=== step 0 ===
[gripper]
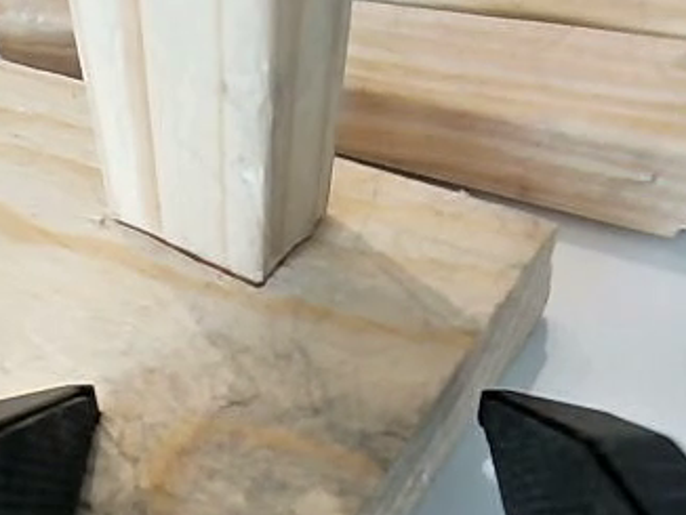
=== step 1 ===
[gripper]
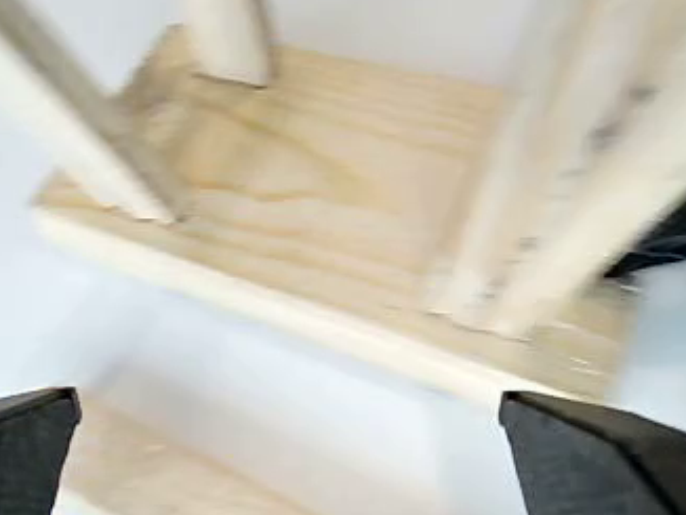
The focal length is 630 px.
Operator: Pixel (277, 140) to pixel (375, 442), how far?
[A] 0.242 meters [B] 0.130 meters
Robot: B
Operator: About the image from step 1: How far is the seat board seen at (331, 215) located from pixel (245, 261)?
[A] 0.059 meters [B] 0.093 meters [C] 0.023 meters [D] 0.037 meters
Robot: D
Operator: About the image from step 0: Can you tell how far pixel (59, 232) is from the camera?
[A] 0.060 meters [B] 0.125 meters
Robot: B
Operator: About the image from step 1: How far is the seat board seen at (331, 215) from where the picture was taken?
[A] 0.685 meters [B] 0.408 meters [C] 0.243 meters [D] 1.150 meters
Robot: C
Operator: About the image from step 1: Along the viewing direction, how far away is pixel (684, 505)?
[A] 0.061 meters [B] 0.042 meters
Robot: A
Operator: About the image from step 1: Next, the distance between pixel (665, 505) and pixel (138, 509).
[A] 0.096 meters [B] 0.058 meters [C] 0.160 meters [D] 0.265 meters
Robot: C
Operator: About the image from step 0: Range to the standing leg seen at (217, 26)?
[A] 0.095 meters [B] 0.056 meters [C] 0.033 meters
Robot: A
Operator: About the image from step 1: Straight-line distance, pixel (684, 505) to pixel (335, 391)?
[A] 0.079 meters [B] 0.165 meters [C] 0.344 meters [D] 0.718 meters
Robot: B
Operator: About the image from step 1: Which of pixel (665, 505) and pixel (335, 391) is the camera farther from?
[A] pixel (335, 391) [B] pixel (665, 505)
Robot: A
